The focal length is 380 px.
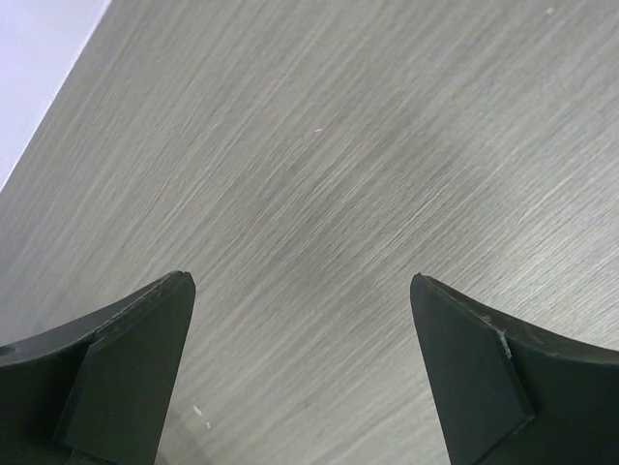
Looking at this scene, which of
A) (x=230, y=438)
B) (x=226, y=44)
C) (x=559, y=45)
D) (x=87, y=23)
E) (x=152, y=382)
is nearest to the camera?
(x=152, y=382)

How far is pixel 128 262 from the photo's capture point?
1.313 ft

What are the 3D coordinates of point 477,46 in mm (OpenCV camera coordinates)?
(117, -132, 264)

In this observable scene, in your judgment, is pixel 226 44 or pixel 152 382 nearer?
pixel 152 382

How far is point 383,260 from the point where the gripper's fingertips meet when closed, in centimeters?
16.1

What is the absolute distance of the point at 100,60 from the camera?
39.8cm

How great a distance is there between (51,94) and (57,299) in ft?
0.777

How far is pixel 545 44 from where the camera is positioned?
24.9cm

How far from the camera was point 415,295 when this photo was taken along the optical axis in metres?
0.146

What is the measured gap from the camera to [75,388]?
0.074m

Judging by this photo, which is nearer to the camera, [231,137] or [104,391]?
[104,391]

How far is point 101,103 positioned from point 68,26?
3.07 inches

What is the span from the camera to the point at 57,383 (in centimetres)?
6.8

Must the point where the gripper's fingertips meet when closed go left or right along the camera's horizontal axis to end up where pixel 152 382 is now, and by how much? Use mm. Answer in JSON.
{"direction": "left", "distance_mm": 42}

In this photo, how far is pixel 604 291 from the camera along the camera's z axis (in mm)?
245

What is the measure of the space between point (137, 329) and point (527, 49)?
0.942ft

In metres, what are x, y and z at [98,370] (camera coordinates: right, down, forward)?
(-0.046, 0.029, 0.081)

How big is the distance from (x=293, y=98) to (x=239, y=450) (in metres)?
0.329

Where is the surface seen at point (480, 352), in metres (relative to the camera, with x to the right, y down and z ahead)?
(0.041, 0.028, 0.091)

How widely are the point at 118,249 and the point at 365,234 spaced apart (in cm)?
26.9

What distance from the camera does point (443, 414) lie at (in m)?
0.116

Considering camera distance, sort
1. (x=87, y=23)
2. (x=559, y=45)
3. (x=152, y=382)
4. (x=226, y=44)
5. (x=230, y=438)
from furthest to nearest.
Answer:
(x=87, y=23), (x=230, y=438), (x=226, y=44), (x=559, y=45), (x=152, y=382)

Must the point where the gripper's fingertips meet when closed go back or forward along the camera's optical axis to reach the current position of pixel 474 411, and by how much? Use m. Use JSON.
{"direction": "back", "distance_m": 0.055}

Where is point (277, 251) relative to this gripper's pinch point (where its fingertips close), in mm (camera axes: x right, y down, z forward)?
(-26, -4, 184)

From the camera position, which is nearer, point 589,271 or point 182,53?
point 589,271

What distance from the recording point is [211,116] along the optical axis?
0.350 m

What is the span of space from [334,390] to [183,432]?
0.179 m
